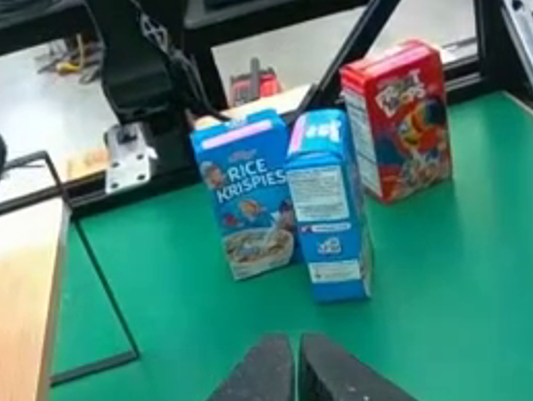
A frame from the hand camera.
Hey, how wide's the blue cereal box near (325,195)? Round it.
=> The span of the blue cereal box near (325,195) from edge to edge is 5 cm.
